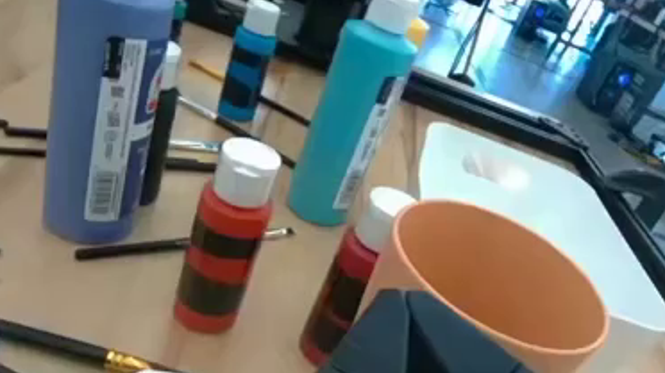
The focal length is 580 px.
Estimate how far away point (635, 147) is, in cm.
435.7
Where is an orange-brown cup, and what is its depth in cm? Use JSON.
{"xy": [462, 256], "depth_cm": 21.7}
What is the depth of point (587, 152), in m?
0.76
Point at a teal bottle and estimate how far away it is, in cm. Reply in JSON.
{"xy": [370, 65], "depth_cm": 35.3}
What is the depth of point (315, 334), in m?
0.30
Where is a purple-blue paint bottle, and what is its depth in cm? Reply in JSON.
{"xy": [117, 9], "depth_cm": 25.1}
